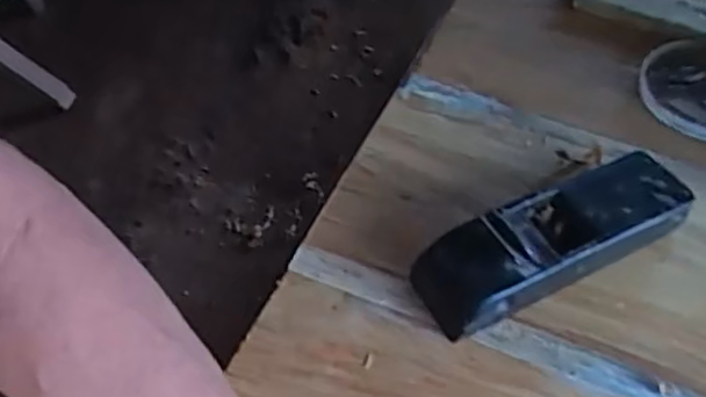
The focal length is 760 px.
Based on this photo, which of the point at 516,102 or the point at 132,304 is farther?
the point at 516,102

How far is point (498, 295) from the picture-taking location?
48.9 cm

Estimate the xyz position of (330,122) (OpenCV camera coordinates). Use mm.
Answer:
(-56, -187, 1863)

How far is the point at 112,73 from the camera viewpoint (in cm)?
165.1

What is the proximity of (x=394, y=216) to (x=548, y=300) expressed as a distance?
0.129 metres

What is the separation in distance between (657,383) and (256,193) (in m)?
1.340

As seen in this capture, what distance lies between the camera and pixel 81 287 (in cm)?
32.8

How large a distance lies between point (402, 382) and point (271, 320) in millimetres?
97

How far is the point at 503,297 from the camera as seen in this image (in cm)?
49.2

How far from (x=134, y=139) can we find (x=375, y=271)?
115.9 cm

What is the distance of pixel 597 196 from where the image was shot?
0.552 m

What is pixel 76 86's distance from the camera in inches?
65.36

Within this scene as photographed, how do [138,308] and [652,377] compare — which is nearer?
[138,308]

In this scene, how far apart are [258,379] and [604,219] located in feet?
0.855

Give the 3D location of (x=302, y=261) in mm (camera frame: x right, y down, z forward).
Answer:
(-36, 46, 546)

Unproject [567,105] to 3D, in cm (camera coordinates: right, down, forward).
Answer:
(18.8, -8.2, 66.4)

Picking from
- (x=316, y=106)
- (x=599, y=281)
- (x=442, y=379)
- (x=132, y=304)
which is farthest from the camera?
(x=316, y=106)

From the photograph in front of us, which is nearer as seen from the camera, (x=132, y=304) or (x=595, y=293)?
(x=132, y=304)

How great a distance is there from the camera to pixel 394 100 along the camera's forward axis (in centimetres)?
66.7

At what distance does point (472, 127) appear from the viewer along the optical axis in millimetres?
649

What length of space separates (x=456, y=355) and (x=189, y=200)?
1196mm

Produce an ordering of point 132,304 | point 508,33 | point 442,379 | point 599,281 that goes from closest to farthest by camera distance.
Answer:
point 132,304, point 442,379, point 599,281, point 508,33

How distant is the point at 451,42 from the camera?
2.419 feet
